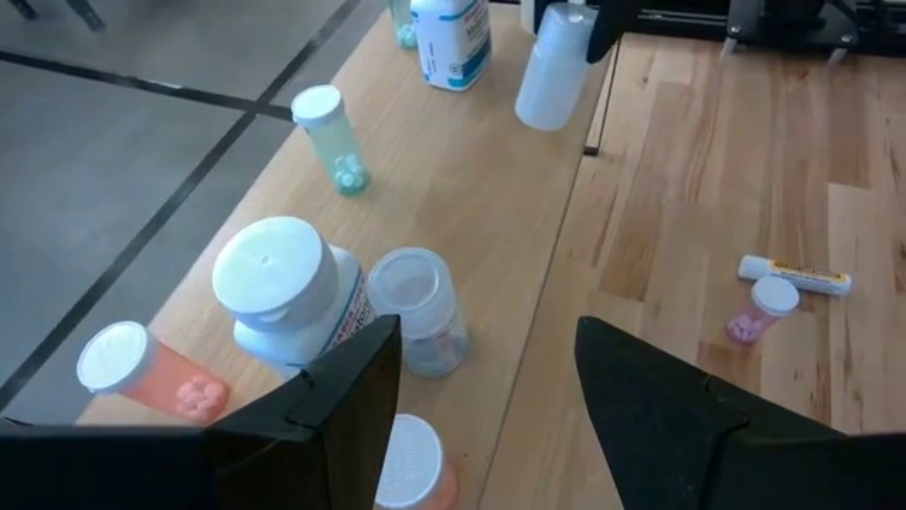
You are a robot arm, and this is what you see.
<question>If the image were flipped so that left becomes right, which side of the pink medicine bottle at (x=775, y=295) would the white-lidded jar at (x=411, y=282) be on, right or left?</question>
<answer>right</answer>
<question>If I crop a thin strip at a time from the left side, which of the pink medicine bottle at (x=775, y=295) or the white-lidded jar stays in the picture longer?</question>
<answer>the pink medicine bottle</answer>
<question>In a depth map where nearer surfaces are rendered brighter, which of the white-lidded jar or the pink medicine bottle at (x=775, y=295) would appear darker?</question>
<answer>the pink medicine bottle</answer>
